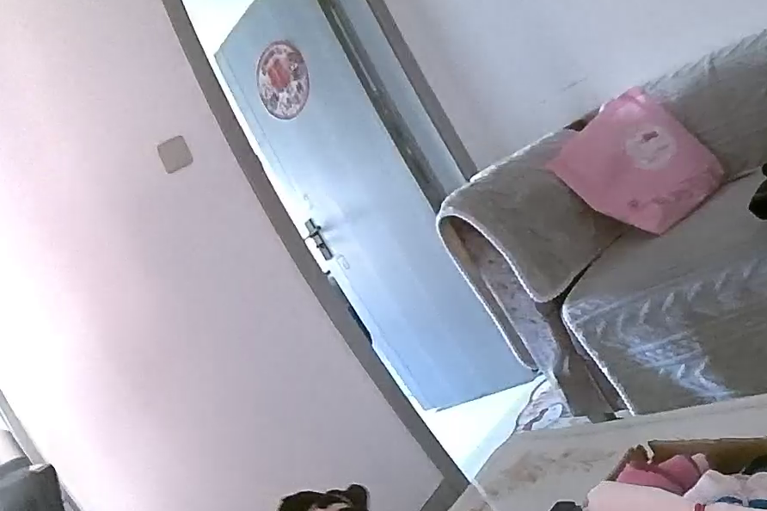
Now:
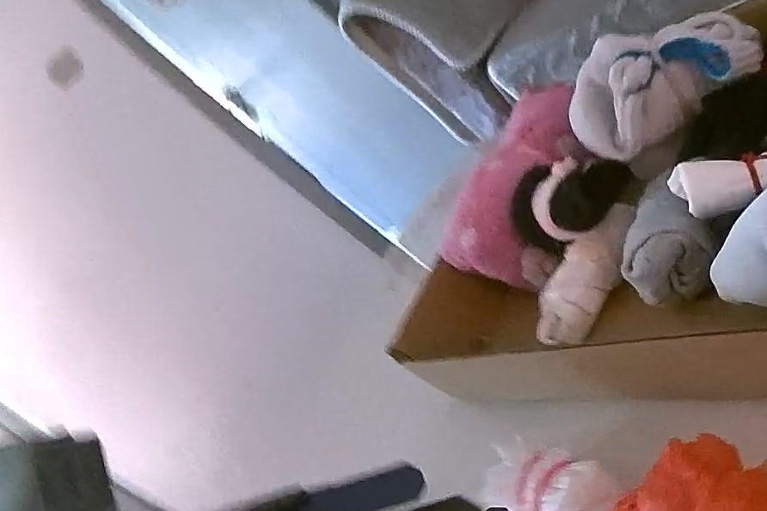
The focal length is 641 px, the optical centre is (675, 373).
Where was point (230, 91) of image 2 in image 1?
[313, 225]
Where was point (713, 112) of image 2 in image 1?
out of view
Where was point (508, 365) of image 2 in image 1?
out of view
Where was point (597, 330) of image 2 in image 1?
out of view
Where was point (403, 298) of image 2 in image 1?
out of view
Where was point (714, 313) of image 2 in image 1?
out of view
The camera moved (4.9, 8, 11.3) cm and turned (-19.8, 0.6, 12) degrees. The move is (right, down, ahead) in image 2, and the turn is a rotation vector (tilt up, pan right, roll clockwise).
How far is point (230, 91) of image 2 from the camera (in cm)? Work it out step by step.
In image 1: (313, 225)
Lens distortion: too large to triangulate
Depth ≈ 191.5 cm
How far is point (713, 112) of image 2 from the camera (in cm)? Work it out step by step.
In image 1: out of view, so can't triangulate
Depth ≈ 26.2 cm
